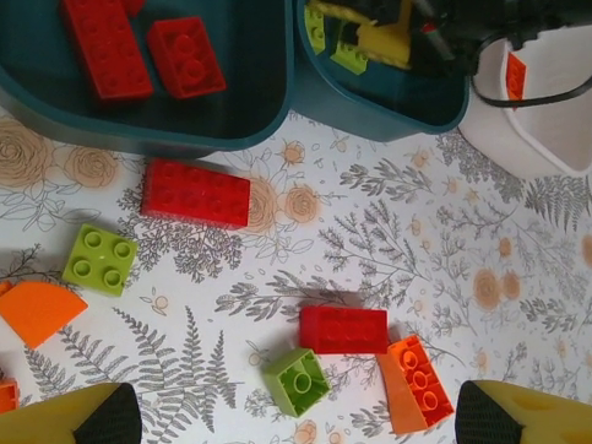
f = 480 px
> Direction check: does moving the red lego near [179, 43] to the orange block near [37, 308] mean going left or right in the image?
left
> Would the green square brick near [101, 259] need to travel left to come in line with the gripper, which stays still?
no
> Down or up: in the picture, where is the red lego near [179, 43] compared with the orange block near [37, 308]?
up
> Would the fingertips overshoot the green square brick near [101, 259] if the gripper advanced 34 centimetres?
yes
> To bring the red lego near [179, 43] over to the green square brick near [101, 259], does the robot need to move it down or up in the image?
down
